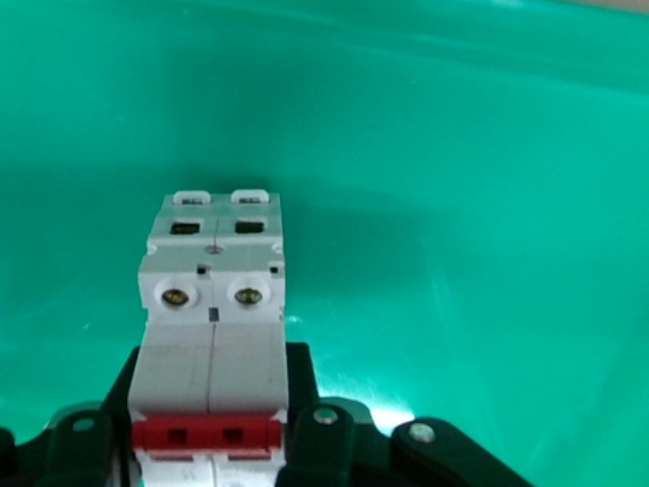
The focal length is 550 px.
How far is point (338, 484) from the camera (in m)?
0.088
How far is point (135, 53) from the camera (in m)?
0.165
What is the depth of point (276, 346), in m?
0.133
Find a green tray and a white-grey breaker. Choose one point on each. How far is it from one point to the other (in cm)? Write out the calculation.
Green tray: pixel (465, 186), depth ~ 17.5 cm
White-grey breaker: pixel (212, 285), depth ~ 13.6 cm
Offset in the image plane ~ 8.2 cm
Depth offset = 17.5 - 13.6 = 3.9 cm
Total distance = sqrt(offset in the image plane**2 + depth offset**2) = sqrt(8.2**2 + 3.9**2) = 9.1 cm
